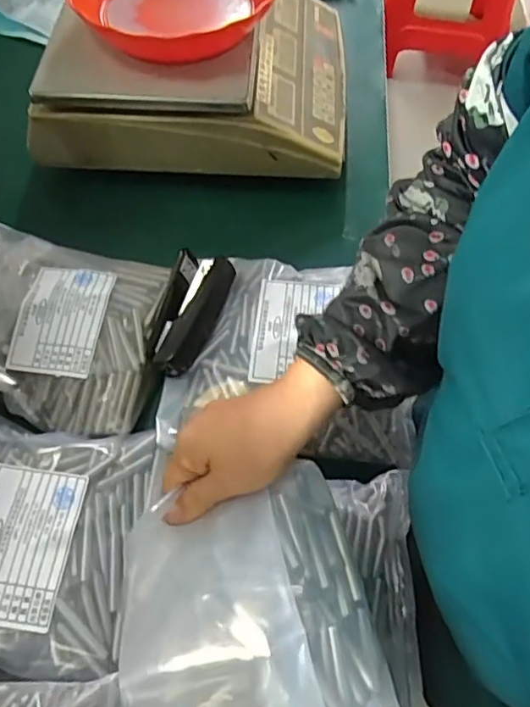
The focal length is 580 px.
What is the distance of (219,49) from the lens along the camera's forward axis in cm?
51.8

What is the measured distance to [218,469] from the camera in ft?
1.109

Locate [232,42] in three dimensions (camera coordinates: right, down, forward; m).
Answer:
(-0.030, -0.291, 0.518)

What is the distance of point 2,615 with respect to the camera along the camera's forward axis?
1.225 feet

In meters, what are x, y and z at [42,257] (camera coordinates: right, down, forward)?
(-0.200, -0.087, 0.507)

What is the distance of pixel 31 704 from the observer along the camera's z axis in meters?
0.342

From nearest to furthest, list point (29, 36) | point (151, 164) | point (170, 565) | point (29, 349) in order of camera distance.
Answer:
point (170, 565) < point (29, 349) < point (151, 164) < point (29, 36)

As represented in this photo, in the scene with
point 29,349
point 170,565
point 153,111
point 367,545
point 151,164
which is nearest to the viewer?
point 170,565

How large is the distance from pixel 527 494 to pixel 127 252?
528 millimetres

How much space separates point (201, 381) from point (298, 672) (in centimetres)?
23.2

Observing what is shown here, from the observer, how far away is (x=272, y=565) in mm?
321

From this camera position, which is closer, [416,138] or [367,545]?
[367,545]

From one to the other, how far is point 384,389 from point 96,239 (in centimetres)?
42.6

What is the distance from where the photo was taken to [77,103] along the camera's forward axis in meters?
0.511

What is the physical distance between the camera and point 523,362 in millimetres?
224

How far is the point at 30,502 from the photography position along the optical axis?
405 millimetres

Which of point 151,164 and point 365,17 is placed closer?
point 151,164

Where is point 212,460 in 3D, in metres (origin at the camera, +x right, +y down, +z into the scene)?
(-0.030, 0.061, 0.339)

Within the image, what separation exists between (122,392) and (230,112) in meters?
0.272

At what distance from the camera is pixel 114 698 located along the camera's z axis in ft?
1.161

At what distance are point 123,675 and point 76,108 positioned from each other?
45.5cm

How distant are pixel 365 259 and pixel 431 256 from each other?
3.7 cm

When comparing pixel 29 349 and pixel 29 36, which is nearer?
pixel 29 349
